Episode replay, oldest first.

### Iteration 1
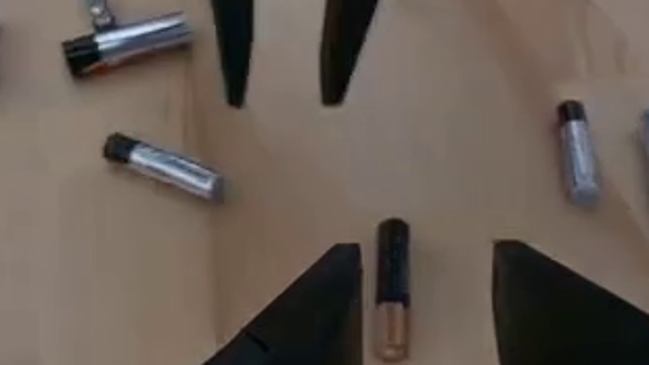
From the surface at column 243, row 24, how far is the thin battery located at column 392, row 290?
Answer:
~8.8 centimeters
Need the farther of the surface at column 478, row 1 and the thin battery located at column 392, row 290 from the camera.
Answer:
the surface at column 478, row 1

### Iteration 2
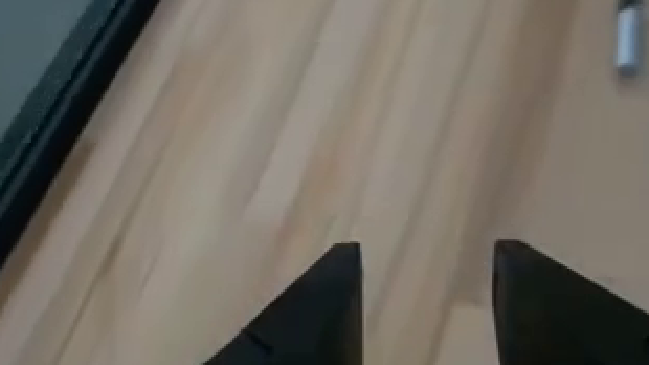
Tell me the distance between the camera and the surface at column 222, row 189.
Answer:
~37.5 centimeters
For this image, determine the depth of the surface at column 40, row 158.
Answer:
~40.5 centimeters
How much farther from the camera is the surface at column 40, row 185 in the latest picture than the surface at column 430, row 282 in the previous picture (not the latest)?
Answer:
20.0 centimeters
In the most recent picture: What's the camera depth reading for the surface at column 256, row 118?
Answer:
~39.4 centimeters
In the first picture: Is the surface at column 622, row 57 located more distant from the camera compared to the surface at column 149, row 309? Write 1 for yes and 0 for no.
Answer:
1
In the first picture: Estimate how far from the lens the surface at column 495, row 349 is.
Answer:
~19.2 centimeters
